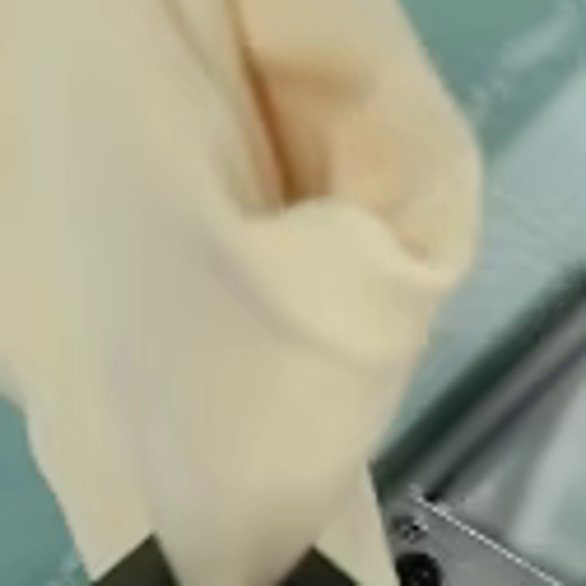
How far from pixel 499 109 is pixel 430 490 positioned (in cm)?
15.4

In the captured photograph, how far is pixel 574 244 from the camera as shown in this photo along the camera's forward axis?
398 millimetres

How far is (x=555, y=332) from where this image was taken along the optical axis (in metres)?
0.410

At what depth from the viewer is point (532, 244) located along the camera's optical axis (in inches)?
15.70

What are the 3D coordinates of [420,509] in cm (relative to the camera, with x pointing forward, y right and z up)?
(43.6, 5.2, -8.8)

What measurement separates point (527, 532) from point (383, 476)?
64 mm

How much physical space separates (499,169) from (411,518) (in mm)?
146

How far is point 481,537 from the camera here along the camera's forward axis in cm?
44.0

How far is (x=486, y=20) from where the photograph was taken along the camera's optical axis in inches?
14.65

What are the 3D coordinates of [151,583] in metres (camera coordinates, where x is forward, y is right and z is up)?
(0.154, -0.021, -0.043)

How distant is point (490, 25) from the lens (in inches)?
14.67

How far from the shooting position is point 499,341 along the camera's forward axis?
412mm

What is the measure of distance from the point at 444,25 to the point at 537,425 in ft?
0.518

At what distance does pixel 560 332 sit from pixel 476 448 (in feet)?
0.188

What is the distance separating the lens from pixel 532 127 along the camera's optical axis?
0.385m

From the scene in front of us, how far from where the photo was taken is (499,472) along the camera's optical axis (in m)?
0.431

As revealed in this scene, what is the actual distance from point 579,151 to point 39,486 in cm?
24.8

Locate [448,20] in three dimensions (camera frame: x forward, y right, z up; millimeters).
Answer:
(372, 53, 93)
